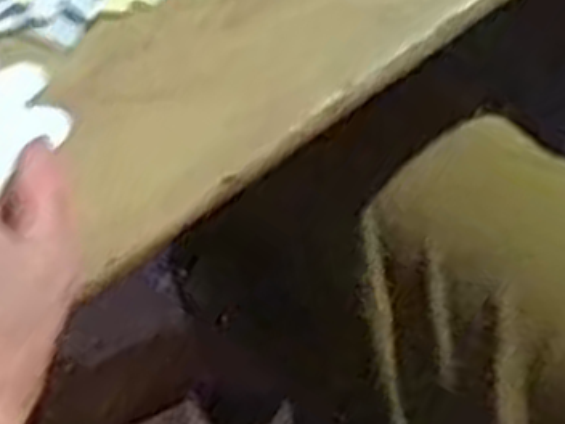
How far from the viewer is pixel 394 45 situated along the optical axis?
502 millimetres

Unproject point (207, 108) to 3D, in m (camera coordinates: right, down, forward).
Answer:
(-0.028, -0.039, 0.486)

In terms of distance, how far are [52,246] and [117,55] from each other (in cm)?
10.1

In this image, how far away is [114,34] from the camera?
502 mm

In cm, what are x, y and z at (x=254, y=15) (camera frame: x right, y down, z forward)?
(-1.1, -7.9, 51.2)

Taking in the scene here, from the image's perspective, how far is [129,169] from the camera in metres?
0.470

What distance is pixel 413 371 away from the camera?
585mm

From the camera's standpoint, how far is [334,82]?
49.3 centimetres

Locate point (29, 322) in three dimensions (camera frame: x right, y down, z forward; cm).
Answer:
(-8.1, 3.6, 40.9)

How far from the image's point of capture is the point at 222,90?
1.609ft

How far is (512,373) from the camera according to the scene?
0.546 meters

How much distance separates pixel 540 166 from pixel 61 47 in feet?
0.713

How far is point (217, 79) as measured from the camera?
0.494 metres

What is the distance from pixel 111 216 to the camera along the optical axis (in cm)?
46.0

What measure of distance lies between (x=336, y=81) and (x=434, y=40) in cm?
4.4

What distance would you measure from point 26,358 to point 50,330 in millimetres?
14
